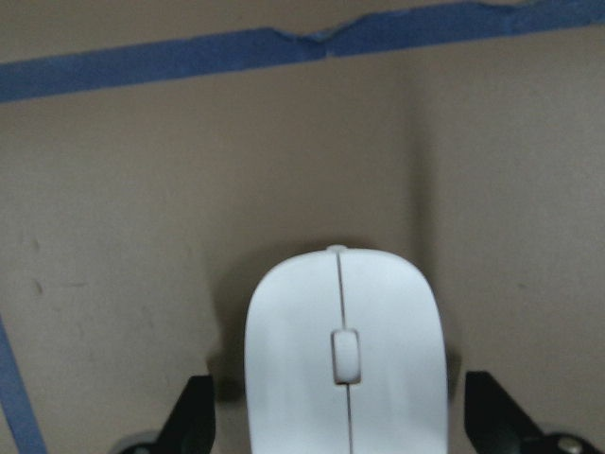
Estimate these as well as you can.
In this image, the depth of the spot at (198, 219) is roughly 13 centimetres.
The distance separating the spot at (349, 273) and the spot at (198, 219) is roughly 5 centimetres.
The spot at (463, 85) lies at roughly 12 centimetres from the camera.
